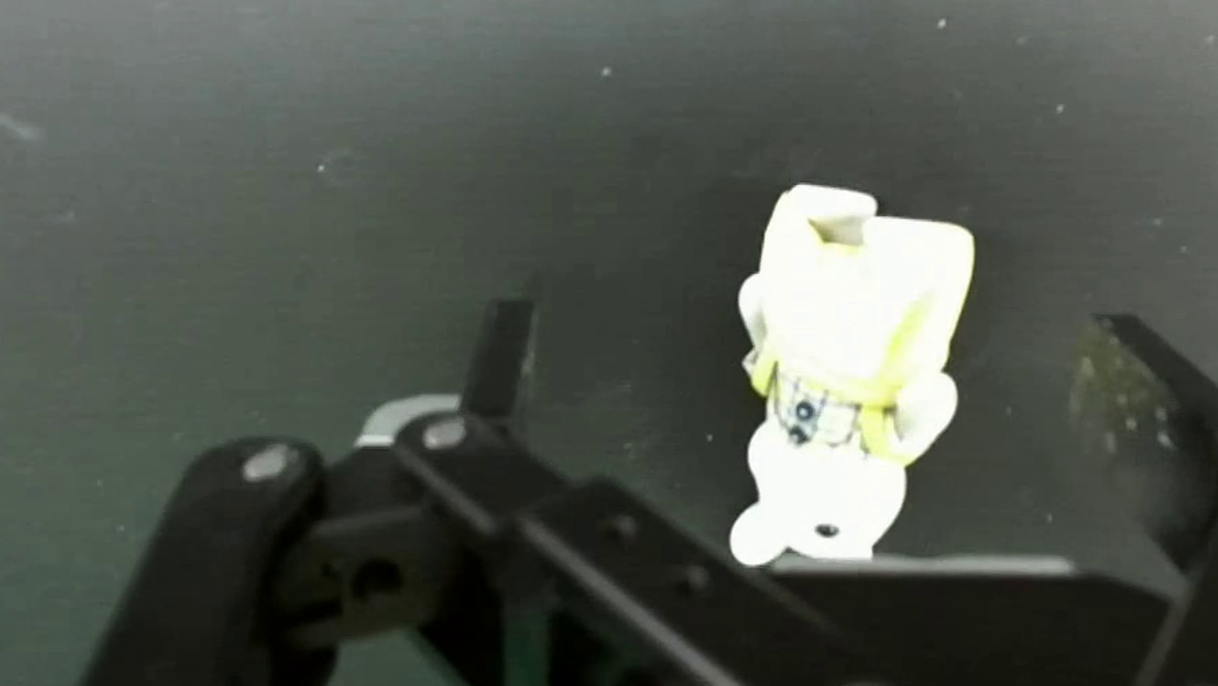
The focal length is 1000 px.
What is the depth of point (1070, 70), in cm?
19.5
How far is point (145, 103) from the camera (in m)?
0.216
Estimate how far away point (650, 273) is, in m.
0.220
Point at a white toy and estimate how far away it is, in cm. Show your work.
Position in the image: (857, 322)
Opposite edges: (743, 370), (956, 396)
Size in pixels = sqrt((956 - 743)^2 + (396 - 370)^2) = 215 px
Actual size: about 4.3 cm
Depth = focal length * actual size / size in pixels = 1000 * 4.3 / 215 = 20.0 cm
